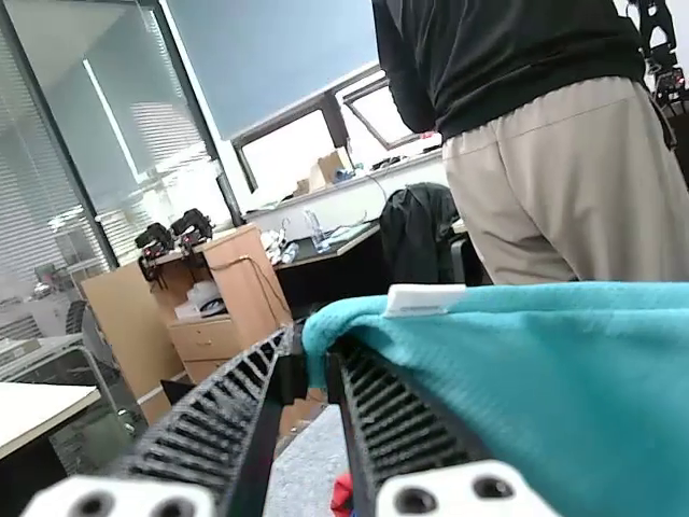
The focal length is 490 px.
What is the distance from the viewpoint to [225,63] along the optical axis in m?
3.567

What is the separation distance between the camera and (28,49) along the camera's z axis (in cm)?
316.7

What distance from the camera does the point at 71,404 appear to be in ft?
4.759

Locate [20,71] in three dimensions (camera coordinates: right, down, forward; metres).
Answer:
(-1.980, -1.153, 3.118)

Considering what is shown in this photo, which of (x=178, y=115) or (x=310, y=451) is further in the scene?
(x=178, y=115)

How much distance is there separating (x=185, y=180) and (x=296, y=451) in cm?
328.3

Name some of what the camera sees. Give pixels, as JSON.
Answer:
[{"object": "white label", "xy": [425, 298]}]

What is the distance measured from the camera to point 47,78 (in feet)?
10.562

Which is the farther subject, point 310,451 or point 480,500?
point 310,451

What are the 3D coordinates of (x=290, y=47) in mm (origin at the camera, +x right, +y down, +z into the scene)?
(-272, -1330, 3191)

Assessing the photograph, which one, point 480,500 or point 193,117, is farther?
point 193,117

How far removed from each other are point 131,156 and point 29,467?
2.556 m

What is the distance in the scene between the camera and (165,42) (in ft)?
12.580

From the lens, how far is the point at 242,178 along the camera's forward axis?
394.9 centimetres

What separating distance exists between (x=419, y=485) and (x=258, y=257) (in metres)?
2.341

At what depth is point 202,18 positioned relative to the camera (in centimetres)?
354.9

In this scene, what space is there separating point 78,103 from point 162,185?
75.0 cm

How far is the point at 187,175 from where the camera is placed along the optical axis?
148.85 inches
